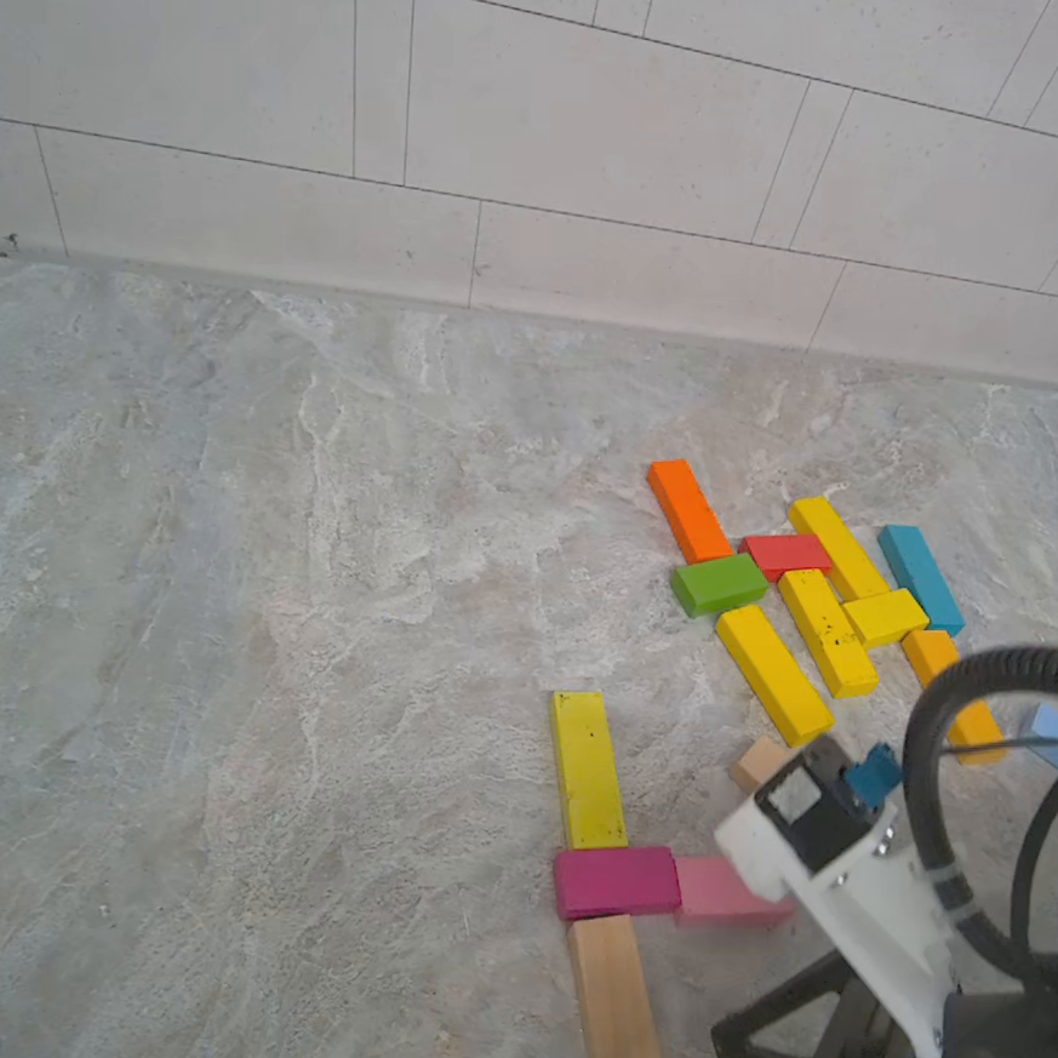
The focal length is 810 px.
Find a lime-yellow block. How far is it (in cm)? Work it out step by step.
Location: (583, 735)
Endpoints: (578, 692), (597, 847)
Apparent size = √((597 − 578)² + (847 − 692)²) = 156 px
Real size ≈ 7.9 cm
Distance from the camera = focal length × real size ÷ apparent size = 810 × 7.9 ÷ 156 = 41.0 cm
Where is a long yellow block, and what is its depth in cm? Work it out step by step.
Location: (817, 522)
Endpoints: (799, 500), (868, 595)
Apparent size = √((868 − 799)² + (595 − 500)²) = 117 px
Real size ≈ 8.2 cm
Distance from the camera = focal length × real size ÷ apparent size = 810 × 8.2 ÷ 117 = 56.8 cm
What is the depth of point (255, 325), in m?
0.564
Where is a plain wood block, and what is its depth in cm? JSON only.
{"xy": [607, 967], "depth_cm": 36.9}
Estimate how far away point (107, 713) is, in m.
0.387
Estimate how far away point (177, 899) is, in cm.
35.0
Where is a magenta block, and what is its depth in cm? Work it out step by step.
Location: (607, 881)
Endpoints: (556, 886), (677, 876)
Apparent size = √((677 − 556)² + (886 − 876)²) = 121 px
Real size ≈ 5.9 cm
Distance from the camera = focal length × real size ÷ apparent size = 810 × 5.9 ÷ 121 = 39.5 cm
